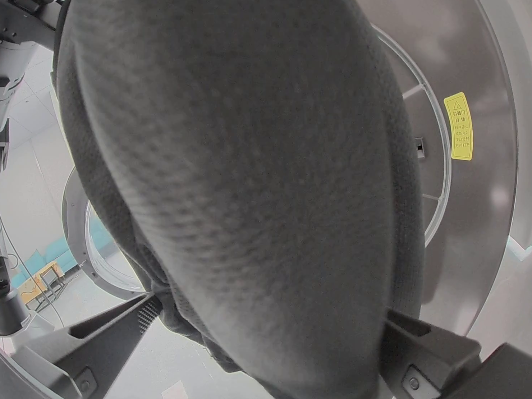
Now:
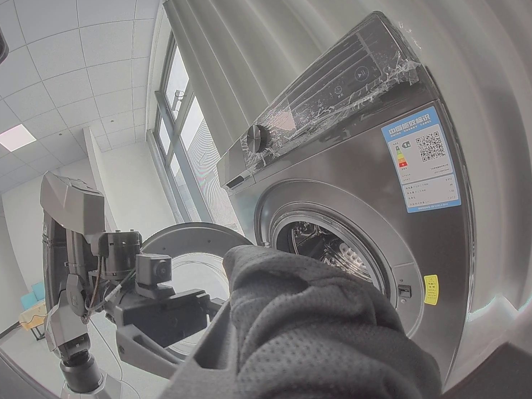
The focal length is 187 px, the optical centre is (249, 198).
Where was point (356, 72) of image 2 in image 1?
out of view
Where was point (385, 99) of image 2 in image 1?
out of view
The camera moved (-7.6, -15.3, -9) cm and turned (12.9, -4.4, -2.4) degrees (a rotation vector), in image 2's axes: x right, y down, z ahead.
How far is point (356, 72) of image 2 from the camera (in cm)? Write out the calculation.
Same point in image 1: out of view, so can't triangulate
Depth: about 17.6 cm
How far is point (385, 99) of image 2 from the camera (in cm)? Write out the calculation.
Same point in image 1: out of view, so can't triangulate
Depth: about 16.5 cm
